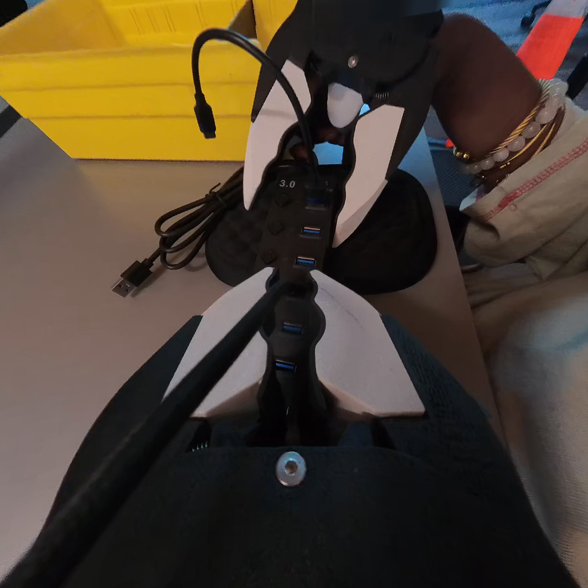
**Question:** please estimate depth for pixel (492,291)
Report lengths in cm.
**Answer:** 24 centimetres

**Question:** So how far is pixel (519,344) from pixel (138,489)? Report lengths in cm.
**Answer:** 20 centimetres

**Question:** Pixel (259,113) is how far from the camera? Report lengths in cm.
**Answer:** 17 centimetres

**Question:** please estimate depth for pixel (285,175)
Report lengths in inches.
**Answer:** 7 inches

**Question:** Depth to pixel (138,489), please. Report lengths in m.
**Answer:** 0.05 metres

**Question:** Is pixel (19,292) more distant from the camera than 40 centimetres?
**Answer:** No

